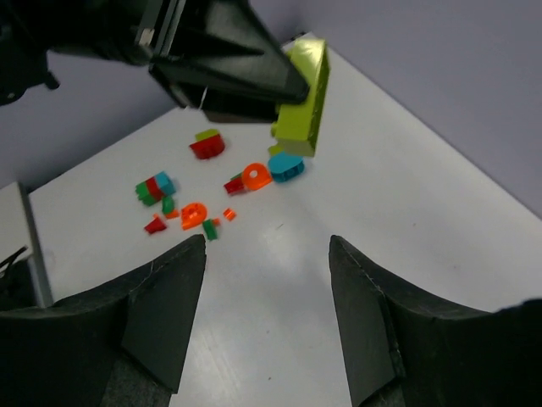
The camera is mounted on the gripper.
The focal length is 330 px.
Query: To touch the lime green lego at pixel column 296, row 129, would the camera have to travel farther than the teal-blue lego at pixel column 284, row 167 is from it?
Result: no
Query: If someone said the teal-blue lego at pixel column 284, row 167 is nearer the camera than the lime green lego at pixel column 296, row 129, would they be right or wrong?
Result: wrong
